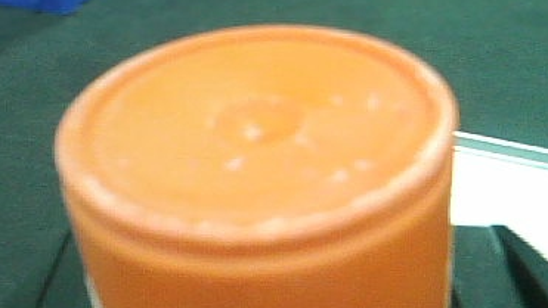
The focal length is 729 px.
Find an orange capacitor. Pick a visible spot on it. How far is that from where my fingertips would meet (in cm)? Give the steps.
Where the fingertips would meet: pixel (272, 257), depth ≈ 12.0 cm
Orange capacitor: pixel (257, 232), depth ≈ 6.7 cm
Forward = object depth - fingertip depth = 6.7 - 12.0 = -5.3 cm
Right of the fingertips ≈ -0.1 cm
Down from the fingertips ≈ -1.6 cm
Distance = √(forward² + right² + down²) = √((-5.3)² + (-0.1)² + (-1.6)²) = 5.5 cm
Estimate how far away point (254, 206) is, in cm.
7.0
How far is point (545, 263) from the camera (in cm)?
9.5
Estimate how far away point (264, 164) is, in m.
0.08
